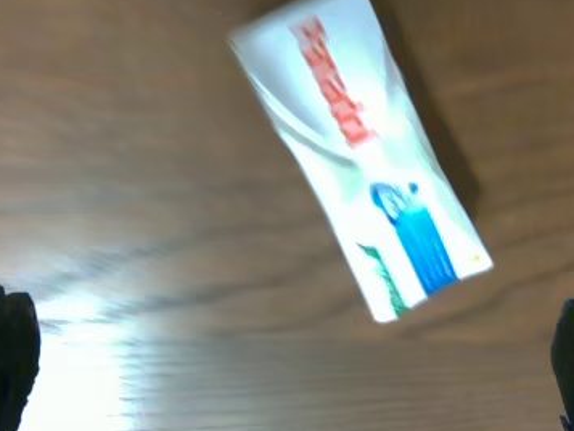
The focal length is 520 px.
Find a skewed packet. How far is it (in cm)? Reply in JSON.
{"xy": [359, 147], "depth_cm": 18.7}
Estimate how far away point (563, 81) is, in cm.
22.4
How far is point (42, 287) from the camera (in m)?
0.22
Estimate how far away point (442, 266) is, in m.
0.20
